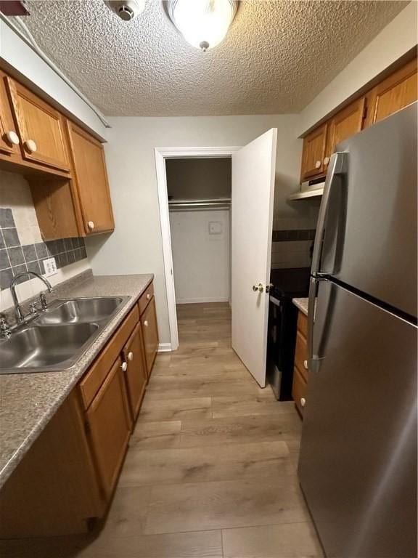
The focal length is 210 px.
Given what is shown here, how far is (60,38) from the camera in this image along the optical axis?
3.38ft

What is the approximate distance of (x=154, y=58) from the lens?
117 cm

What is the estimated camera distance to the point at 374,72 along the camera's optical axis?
110cm

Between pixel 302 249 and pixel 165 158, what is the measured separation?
5.32 ft

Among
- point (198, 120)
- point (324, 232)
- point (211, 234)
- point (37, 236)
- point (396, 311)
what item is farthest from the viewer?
point (211, 234)

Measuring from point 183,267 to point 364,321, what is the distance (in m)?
3.13

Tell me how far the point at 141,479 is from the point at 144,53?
235 centimetres

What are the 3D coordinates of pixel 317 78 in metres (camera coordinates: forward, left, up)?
(1.41, -0.71, 1.31)

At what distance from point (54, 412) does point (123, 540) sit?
873 mm

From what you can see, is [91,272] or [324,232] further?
[91,272]

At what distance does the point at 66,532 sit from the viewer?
3.29 ft

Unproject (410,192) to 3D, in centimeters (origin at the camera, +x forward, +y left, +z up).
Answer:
(50, -47, 20)

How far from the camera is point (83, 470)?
92 centimetres

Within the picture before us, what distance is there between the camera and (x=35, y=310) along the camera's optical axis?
1.35 m

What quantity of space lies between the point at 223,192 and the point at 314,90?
179cm

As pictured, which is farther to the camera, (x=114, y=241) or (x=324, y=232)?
(x=114, y=241)

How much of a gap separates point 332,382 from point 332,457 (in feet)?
0.98

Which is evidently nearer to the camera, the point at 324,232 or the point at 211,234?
the point at 324,232

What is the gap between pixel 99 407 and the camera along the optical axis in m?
1.02

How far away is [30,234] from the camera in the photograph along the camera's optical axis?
4.76 ft

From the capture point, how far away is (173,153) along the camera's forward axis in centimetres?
195

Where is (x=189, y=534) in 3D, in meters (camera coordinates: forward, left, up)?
(1.02, 0.09, -1.21)

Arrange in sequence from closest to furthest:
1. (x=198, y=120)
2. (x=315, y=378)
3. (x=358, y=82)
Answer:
1. (x=315, y=378)
2. (x=358, y=82)
3. (x=198, y=120)
